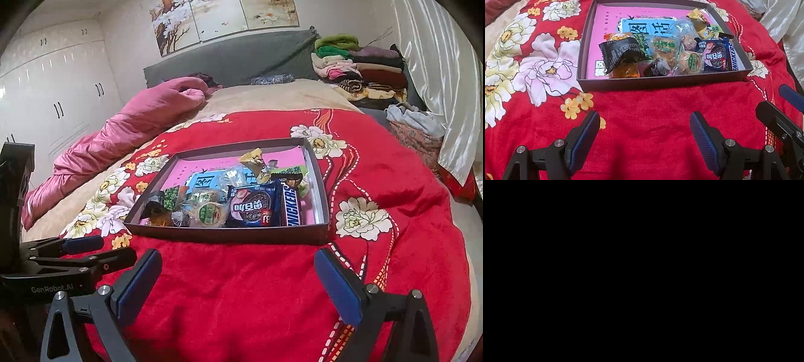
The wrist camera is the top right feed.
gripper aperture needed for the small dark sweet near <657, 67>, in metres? I'd put it at 0.032 metres.
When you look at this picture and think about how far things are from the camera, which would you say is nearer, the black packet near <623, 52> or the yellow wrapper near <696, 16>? the black packet
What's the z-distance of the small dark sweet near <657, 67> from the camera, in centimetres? I'd estimate 19.0 centimetres.
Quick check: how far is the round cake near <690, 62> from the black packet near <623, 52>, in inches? Looks like 3.6 inches.
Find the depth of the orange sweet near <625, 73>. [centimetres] Around 19.5 centimetres.
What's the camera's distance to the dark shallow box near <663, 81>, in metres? Roughly 0.196 metres from the viewpoint.
